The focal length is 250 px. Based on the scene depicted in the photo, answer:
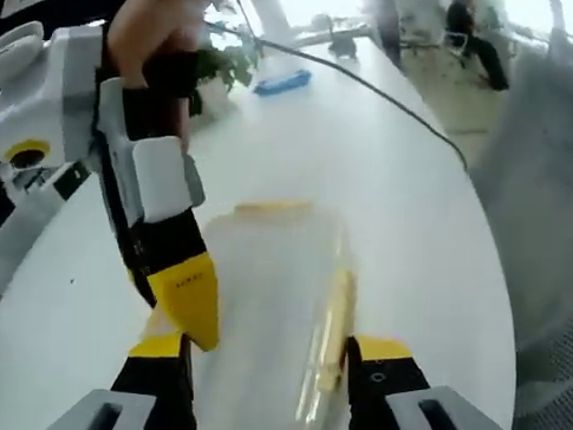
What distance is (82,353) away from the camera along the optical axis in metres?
0.200

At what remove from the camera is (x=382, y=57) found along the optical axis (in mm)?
755

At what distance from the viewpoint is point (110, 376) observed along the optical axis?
174mm

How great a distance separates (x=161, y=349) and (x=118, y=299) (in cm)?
24.6

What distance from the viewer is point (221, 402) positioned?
0.484 ft

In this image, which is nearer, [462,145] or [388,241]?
[388,241]

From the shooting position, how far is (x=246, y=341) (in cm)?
18.4

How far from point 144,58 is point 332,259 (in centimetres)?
20.8

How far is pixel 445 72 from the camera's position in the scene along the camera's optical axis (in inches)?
104.99

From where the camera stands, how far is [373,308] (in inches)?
6.90

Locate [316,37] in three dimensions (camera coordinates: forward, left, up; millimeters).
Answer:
(3314, -537, 2881)

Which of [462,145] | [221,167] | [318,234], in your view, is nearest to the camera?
[318,234]

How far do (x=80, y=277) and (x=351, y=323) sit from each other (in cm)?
43.0

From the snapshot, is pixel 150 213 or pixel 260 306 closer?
pixel 150 213

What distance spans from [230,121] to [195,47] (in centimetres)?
50.3

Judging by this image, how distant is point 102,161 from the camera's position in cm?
11.7

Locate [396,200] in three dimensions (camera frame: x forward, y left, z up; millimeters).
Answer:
(248, -117, 16)

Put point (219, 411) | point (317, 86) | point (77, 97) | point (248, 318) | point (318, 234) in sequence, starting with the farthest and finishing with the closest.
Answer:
1. point (317, 86)
2. point (318, 234)
3. point (248, 318)
4. point (219, 411)
5. point (77, 97)

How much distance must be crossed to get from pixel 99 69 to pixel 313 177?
26.9 centimetres

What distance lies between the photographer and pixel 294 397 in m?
0.141

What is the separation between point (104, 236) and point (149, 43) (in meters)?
0.422

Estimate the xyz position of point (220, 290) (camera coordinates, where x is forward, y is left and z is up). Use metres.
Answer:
(0.230, 0.063, -0.073)

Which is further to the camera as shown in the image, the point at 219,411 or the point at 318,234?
the point at 318,234
